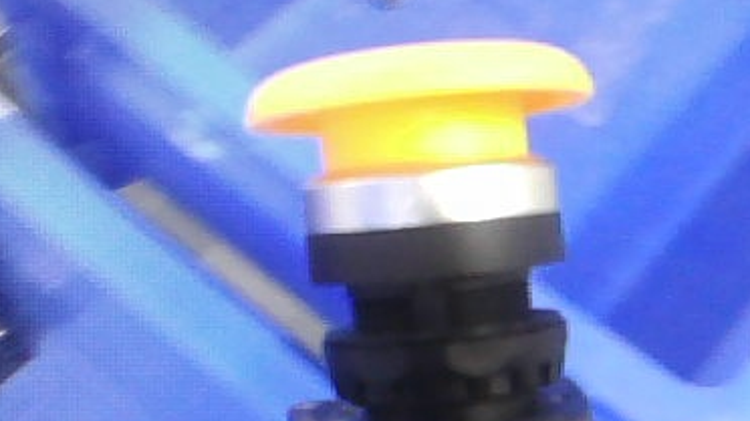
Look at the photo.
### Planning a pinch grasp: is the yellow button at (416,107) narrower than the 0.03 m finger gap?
yes

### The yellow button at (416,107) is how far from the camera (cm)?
I'd estimate 9.4 cm.

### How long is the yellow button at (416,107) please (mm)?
Maybe 34 mm.

